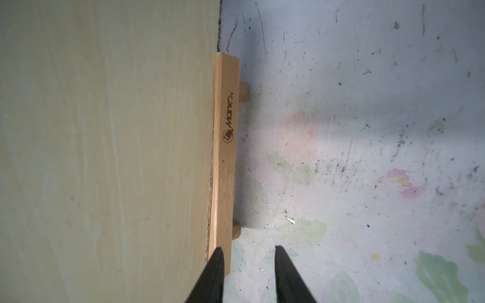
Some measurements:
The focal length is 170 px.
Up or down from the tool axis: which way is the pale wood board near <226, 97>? The gripper should go up.
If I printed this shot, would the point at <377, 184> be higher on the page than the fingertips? Yes.
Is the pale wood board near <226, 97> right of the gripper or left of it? That's left.
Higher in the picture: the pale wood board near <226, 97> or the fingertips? The pale wood board near <226, 97> is higher in the picture.
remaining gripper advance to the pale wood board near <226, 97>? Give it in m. Estimated 0.083 meters.
